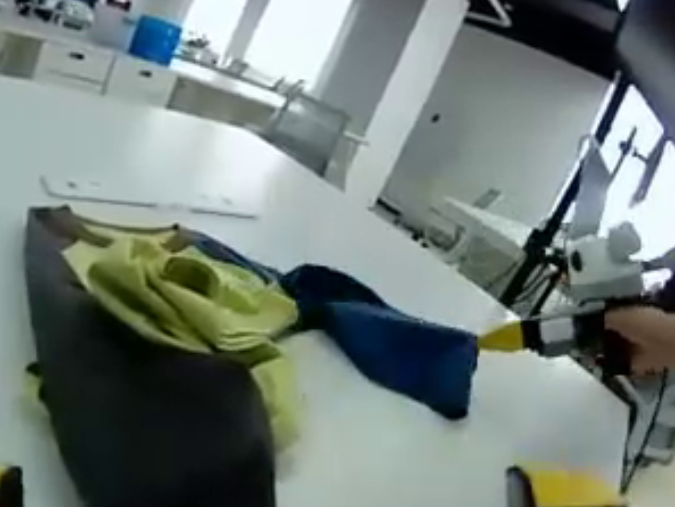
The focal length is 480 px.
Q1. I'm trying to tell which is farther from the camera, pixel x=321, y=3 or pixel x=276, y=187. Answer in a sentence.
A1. In terms of distance to the camera, between pixel x=321, y=3 and pixel x=276, y=187 the larger belongs to pixel x=321, y=3.

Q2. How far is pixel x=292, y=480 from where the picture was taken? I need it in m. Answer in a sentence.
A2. The camera is separated from pixel x=292, y=480 by 0.25 meters.

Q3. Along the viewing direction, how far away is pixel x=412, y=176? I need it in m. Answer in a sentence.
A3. Pixel x=412, y=176 appears at a camera distance of 5.58 meters.

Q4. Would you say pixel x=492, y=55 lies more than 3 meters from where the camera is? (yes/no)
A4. yes

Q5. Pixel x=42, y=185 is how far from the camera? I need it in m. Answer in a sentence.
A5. Pixel x=42, y=185 has a depth from the camera of 0.43 meters.

